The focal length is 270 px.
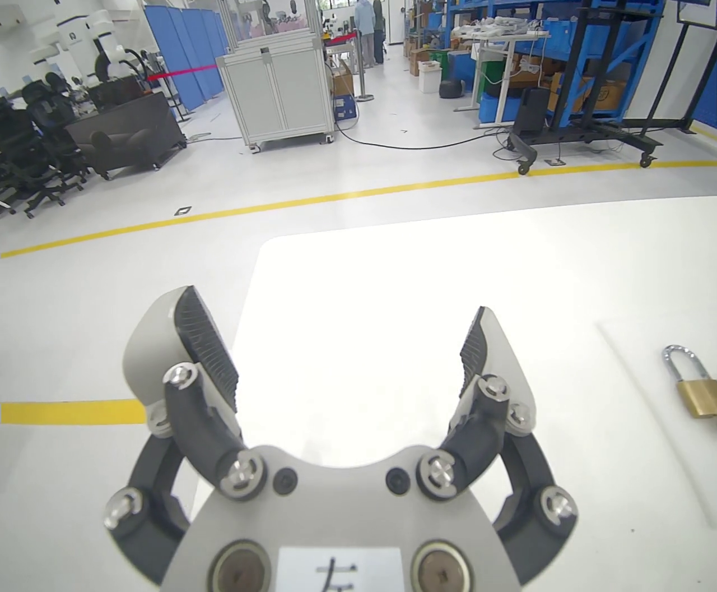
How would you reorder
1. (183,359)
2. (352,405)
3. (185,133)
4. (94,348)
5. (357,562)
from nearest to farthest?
(357,562) < (183,359) < (352,405) < (94,348) < (185,133)

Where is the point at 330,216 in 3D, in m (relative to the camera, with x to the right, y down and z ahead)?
(-0.123, -0.533, 1.797)

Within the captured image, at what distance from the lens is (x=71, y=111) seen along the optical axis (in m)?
2.528

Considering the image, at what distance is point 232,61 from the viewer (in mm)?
2211

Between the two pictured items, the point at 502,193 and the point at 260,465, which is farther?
the point at 502,193

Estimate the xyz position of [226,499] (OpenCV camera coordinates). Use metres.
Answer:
(-0.027, 0.045, 0.056)

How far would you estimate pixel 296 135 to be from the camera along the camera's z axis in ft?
9.018

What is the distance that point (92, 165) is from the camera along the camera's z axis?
8.960 ft

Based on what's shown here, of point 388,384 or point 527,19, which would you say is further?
point 527,19

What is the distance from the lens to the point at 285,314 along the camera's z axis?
0.341 m

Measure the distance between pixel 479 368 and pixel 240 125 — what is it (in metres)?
3.204

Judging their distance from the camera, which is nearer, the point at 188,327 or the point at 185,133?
the point at 188,327

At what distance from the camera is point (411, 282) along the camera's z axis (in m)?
0.355

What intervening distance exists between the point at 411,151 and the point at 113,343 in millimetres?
2573

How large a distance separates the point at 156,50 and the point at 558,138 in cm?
595.6

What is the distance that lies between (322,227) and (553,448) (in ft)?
5.372

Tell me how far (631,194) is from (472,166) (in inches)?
40.86

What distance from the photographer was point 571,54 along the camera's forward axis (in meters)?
1.640

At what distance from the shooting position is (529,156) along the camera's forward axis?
1808mm

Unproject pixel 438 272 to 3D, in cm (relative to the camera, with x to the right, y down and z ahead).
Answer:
(12.1, -3.2, 36.2)

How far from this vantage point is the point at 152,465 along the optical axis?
73 millimetres

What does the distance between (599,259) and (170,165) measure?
3708mm

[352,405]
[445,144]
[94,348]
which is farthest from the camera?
[445,144]
